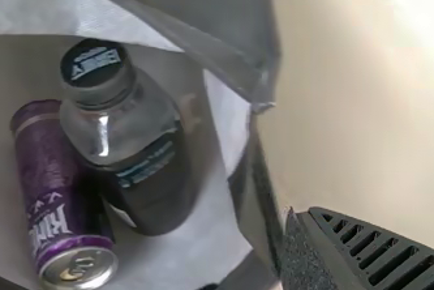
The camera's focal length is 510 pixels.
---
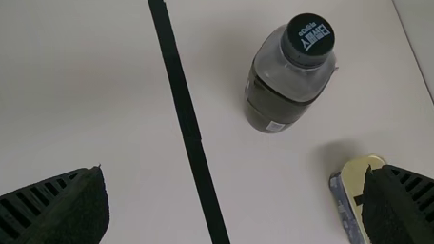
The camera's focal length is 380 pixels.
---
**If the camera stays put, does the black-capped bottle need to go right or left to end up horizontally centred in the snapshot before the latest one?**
right

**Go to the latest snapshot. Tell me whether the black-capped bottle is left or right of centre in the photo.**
right

